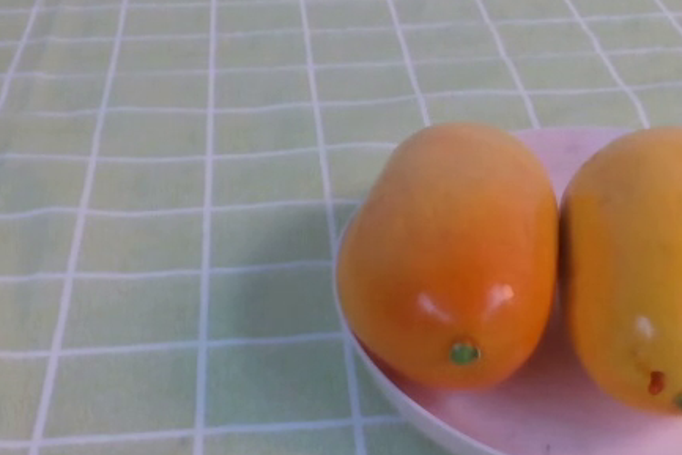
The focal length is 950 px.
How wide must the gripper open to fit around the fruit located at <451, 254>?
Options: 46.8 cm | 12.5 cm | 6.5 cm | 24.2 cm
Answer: 6.5 cm
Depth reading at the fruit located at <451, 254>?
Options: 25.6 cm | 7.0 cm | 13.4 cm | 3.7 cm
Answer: 25.6 cm
